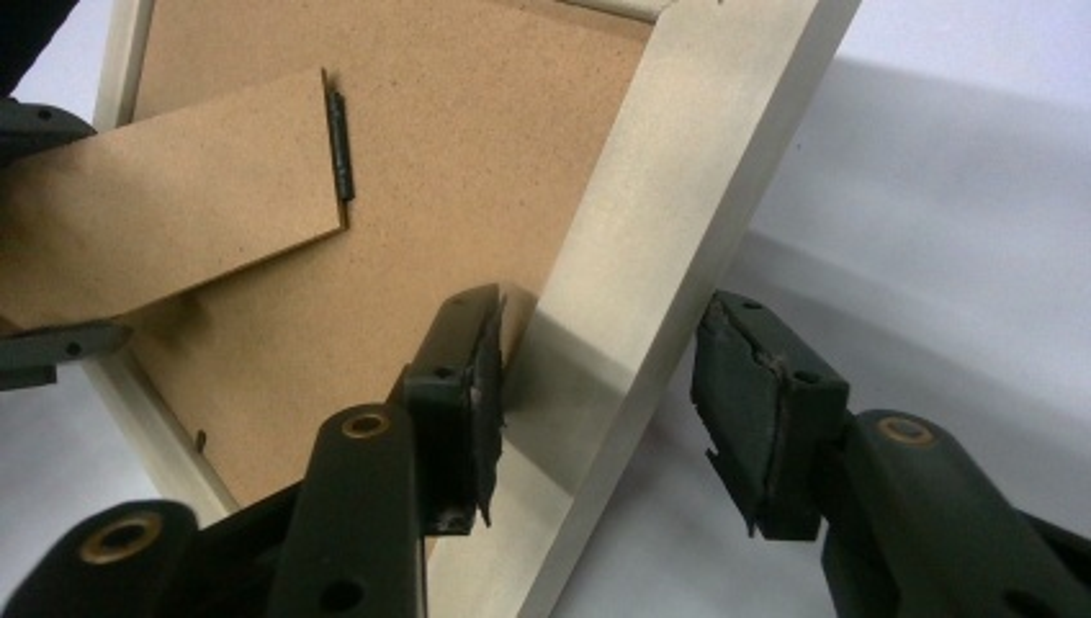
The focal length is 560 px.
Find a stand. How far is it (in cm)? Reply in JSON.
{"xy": [165, 204], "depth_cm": 15.9}
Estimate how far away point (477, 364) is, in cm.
7.8
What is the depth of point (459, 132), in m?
0.125
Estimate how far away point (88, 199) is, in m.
0.158
